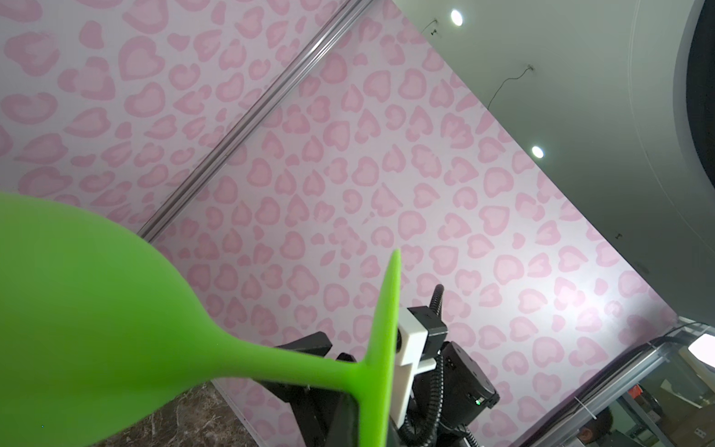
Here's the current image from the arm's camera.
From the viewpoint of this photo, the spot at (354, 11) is 76.4 centimeters away.
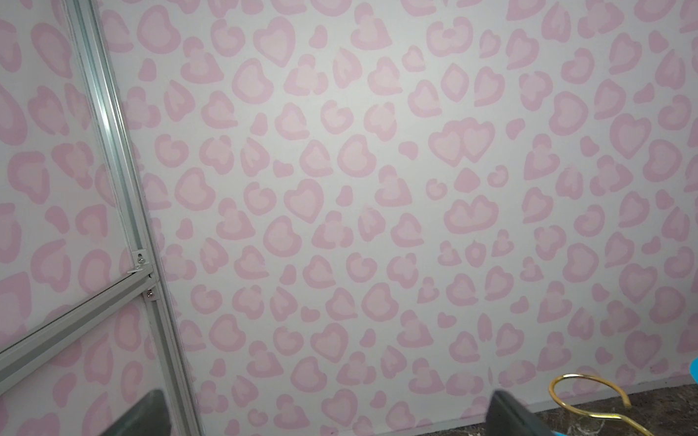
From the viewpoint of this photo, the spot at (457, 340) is 66.9 centimeters away.
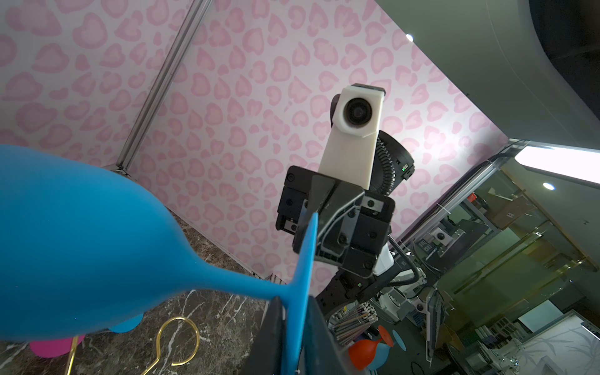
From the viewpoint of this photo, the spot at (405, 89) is 69.2 centimeters away.
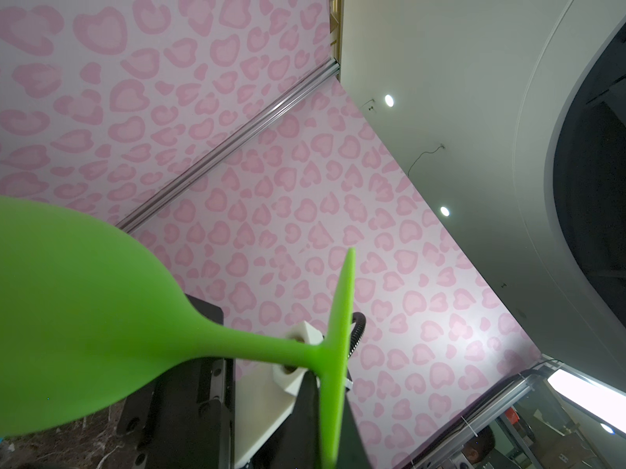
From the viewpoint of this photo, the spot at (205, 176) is 84.0 centimeters away.
